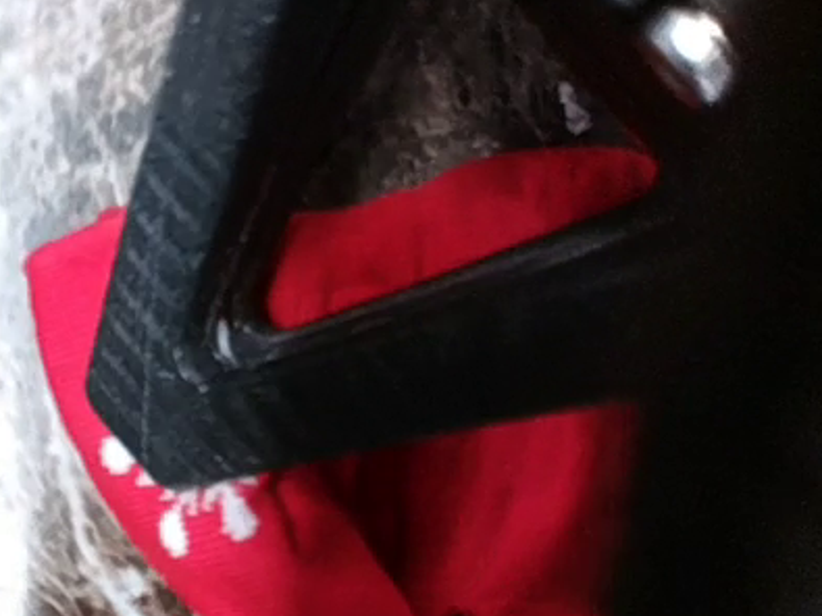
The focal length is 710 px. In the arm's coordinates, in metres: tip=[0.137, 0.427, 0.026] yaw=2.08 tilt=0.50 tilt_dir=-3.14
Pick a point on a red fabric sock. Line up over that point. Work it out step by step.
Red fabric sock: pixel (323, 569)
Spot straight below the gripper: (331, 570)
Offset right in the picture ~ -0.004 m
Offset up in the picture ~ 0.007 m
Picture right, in the arm's axes = (cos(yaw), sin(yaw)) = (cos(2.08), sin(2.08)) = (-0.487, 0.873)
Picture up, in the arm's axes = (-sin(yaw), cos(yaw)) = (-0.873, -0.487)
Move = offset right * picture right + offset up * picture up = -0.004 * (-0.487, 0.873) + 0.007 * (-0.873, -0.487) = (-0.004, -0.007) m
Goal = tip + move = (0.137, 0.427) + (-0.004, -0.007) = (0.133, 0.420) m
Distance to move = sqrt((-0.004)**2 + (-0.007)**2) = 0.008 m
Lined up to begin with (within 0.02 m)? 0.008 < 0.02, so yes
